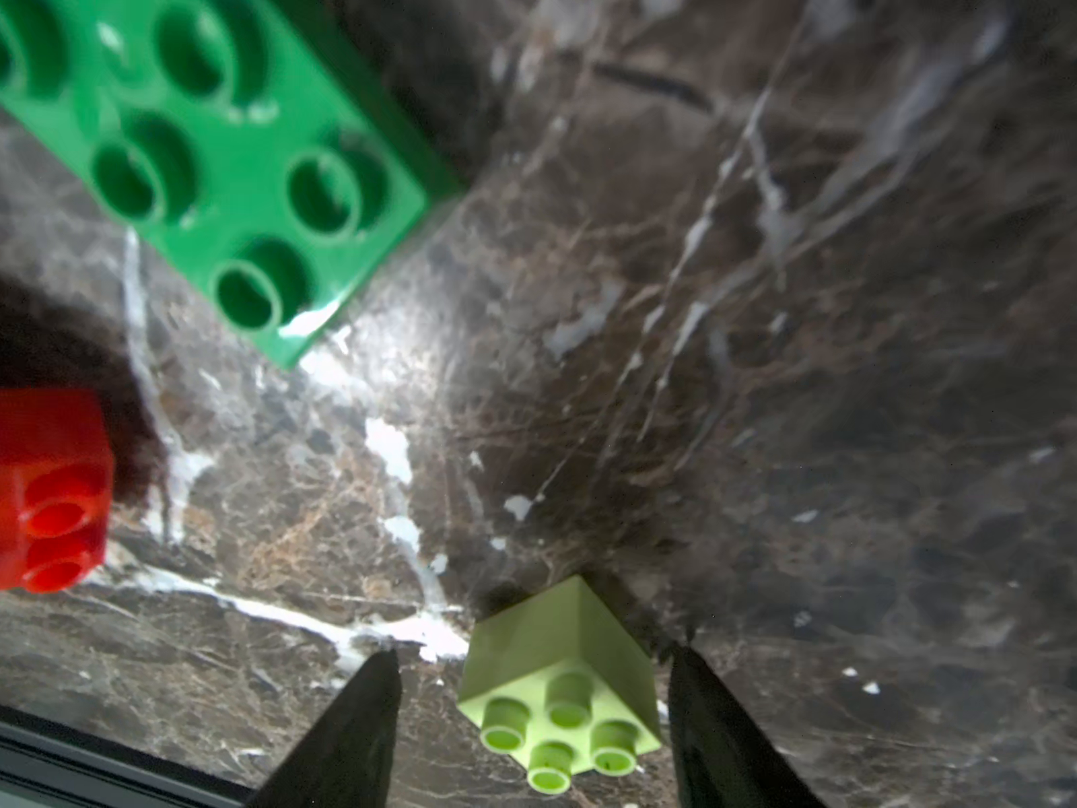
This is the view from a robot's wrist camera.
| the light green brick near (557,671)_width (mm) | 37 |
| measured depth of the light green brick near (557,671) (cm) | 8.7 |
